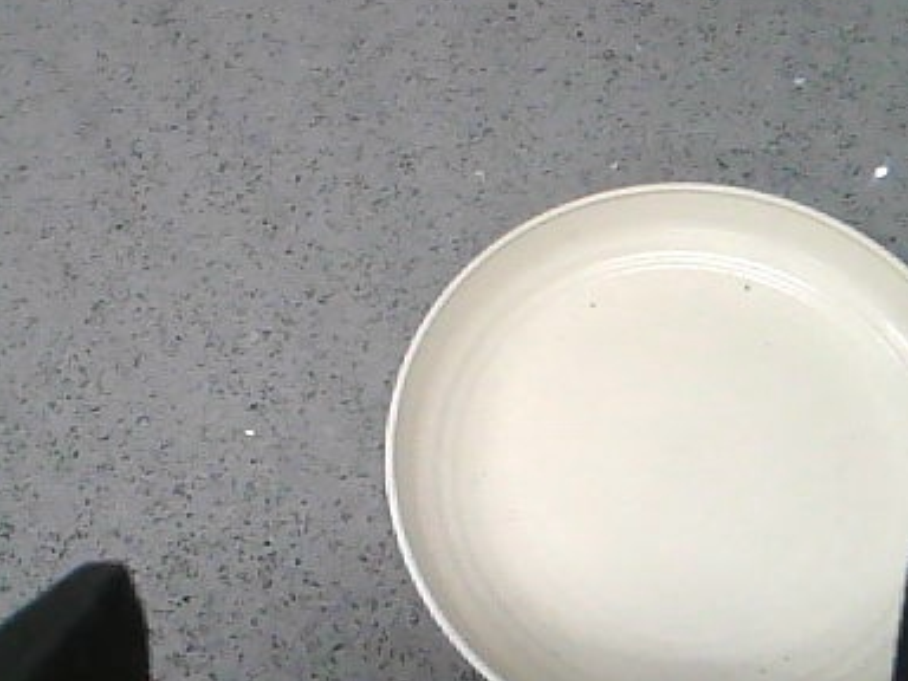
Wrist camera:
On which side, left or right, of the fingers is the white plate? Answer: Right
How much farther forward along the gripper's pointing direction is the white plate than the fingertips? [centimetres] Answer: 25.2 cm
